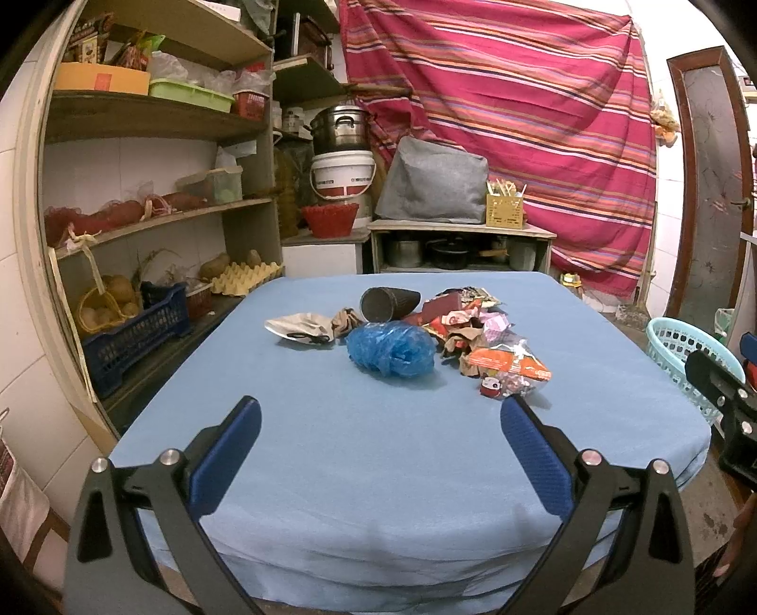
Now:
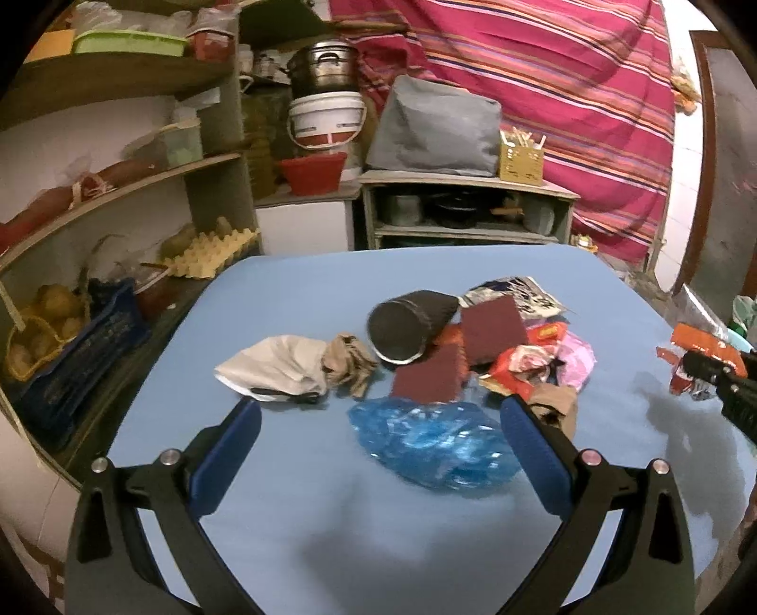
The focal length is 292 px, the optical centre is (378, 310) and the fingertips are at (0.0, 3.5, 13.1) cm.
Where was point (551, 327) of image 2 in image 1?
[474, 303]
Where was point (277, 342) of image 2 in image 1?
[304, 315]
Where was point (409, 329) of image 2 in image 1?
[384, 304]
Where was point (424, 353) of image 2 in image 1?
[393, 319]
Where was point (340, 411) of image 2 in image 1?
[341, 349]
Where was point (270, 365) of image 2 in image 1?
[300, 323]
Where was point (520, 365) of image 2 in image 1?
[449, 321]
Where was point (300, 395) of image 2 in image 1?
[318, 336]
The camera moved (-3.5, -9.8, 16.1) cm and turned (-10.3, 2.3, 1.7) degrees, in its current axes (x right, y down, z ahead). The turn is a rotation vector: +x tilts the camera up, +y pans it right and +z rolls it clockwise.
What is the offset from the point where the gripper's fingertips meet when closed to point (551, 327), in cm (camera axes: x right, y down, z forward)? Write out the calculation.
Match in image 1: (474, 303)
Lens distortion: too large to triangulate
Estimated depth: about 21.7 cm
Right of the camera: about 14.8 cm
Down from the camera: about 1.4 cm
Offset = (right, down, depth) - fingertips = (14.8, 1.4, 21.7) - (0.0, 3.5, 13.1) = (14.8, -2.1, 8.6) cm
Between the fingers? no
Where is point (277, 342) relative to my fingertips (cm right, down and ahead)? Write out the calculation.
Match in image 1: (304, 315)
Lens distortion: small
With the camera's turn undone = (304, 315) rotated by (10.3, -2.3, -1.7) degrees = (290, 264)
Parallax in y = 264 - 342 = -78 px
Pixels from centre = 264 - 310 = -46 px
Depth = (focal length * move down - pixels from centre * move ahead) / parallax = (292 * (-9.8) - (-46) * 16.1) / (-78) = (-2861.6 - (-740.6)) / (-78) = -2121 / (-78) = 27.2 cm
Right of the camera: about -9.9 cm
Down from the camera: about 3.1 cm
Offset = (right, down, depth) - fingertips = (-9.9, 3.1, 27.2) - (0.0, 3.5, 13.1) = (-9.9, -0.4, 14.1) cm
Between the fingers? no
